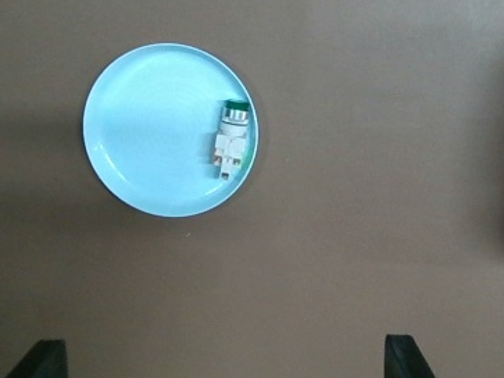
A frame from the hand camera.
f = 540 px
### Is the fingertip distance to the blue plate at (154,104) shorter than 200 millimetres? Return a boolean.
False

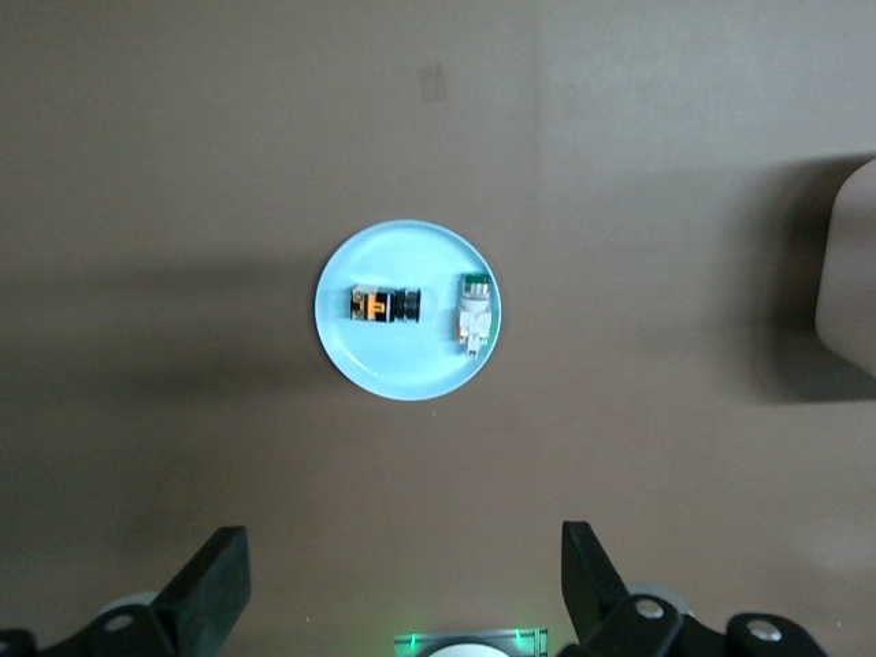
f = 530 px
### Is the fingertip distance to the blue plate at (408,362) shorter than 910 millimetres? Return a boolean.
True

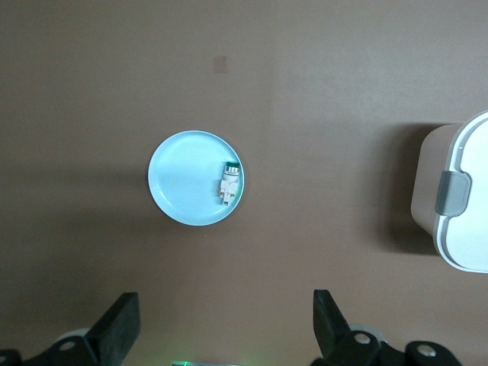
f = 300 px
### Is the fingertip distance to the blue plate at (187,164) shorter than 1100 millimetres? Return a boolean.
True

